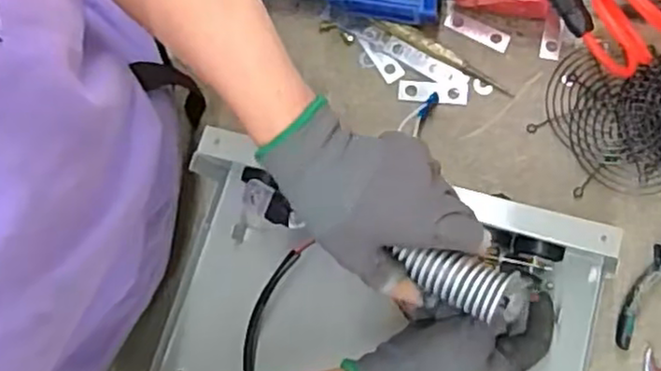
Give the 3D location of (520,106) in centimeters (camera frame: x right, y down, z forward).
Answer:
(16.8, -7.0, 56.0)

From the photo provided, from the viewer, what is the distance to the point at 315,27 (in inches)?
24.03

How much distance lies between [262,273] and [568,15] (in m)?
0.33

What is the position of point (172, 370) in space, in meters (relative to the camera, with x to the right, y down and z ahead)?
(-0.115, 0.141, 0.567)

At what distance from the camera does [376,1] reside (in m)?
0.57

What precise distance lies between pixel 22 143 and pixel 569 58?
430 millimetres

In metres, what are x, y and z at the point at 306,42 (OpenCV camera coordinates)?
(-0.019, -0.131, 0.609)

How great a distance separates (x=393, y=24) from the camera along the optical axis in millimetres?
589

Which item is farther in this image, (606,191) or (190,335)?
(190,335)

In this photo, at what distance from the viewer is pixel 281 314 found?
0.54 meters

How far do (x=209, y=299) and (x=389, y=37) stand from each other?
26.9 cm

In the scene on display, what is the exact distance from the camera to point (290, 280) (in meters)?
0.55

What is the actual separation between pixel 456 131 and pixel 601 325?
0.669 feet

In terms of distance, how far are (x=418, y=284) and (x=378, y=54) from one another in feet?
0.84

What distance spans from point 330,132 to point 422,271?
4.10 inches

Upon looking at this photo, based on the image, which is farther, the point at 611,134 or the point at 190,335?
the point at 190,335

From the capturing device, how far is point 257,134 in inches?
15.67

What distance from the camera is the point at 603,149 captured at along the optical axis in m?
0.52

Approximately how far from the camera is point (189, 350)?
572 millimetres

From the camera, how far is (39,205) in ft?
1.02
